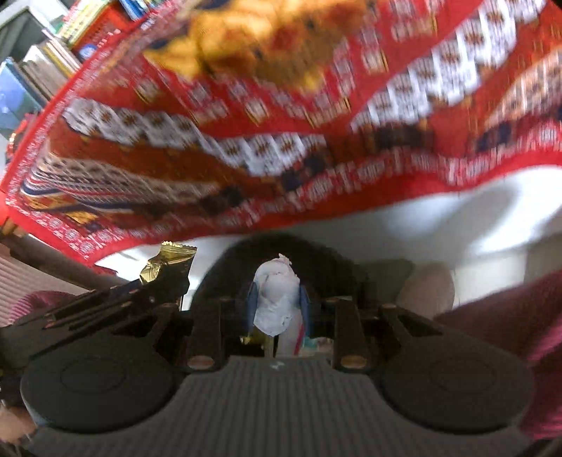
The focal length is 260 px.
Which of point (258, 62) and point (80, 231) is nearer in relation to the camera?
point (258, 62)

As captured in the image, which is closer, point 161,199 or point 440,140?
point 440,140

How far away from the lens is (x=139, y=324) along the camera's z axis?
72 mm

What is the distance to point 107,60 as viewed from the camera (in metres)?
0.123

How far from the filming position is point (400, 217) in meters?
0.287

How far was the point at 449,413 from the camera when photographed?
3.3cm

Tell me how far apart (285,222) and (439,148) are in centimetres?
17.4

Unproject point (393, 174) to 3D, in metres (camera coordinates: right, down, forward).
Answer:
(0.103, -0.045, 0.215)

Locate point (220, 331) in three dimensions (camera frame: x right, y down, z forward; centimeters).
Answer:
(-1.9, 3.4, 7.7)

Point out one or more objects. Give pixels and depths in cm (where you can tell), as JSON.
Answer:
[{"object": "gold wrapper", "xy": [172, 262]}, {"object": "maroon sleeve", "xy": [509, 316]}, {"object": "white floor", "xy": [474, 225]}, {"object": "rug", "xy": [281, 158], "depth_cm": 20.4}]

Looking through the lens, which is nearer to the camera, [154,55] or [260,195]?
[154,55]

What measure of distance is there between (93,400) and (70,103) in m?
0.219

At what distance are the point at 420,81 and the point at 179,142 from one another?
0.174 metres

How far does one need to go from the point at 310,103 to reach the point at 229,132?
0.061m

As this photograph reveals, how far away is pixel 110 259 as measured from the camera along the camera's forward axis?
0.406m

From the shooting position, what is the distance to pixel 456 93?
119 millimetres

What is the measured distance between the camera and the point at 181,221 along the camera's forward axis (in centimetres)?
28.9

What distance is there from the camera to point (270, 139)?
0.186 metres
